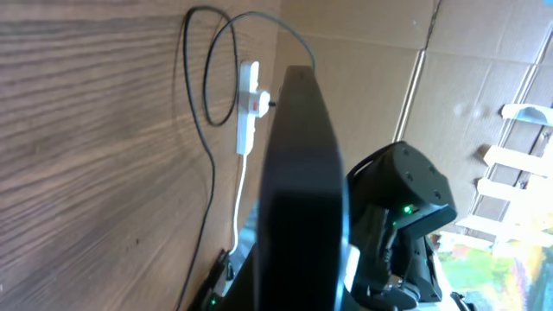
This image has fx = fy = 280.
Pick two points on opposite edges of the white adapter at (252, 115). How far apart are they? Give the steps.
Real size ≈ 20.2 cm
Edges: (251, 149), (255, 61)
Size in pixels = √((255 - 251)² + (149 - 61)²) = 88 px
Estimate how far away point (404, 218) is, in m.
0.209
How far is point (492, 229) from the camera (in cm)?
97.9
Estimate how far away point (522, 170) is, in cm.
89.5
